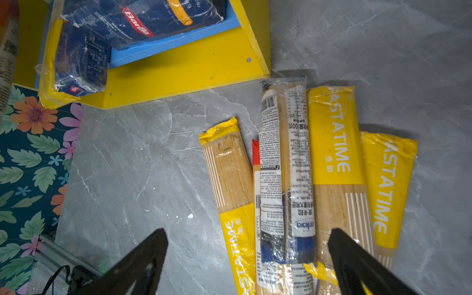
Holding the gripper still, which way must the yellow pack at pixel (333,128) be shifted, right or left as the camera sees it, to end up at the gripper?
left
If the gripper swept sideways toward the yellow pack, which of its sides, right or left, would the gripper reach first, as seen from the camera?
left
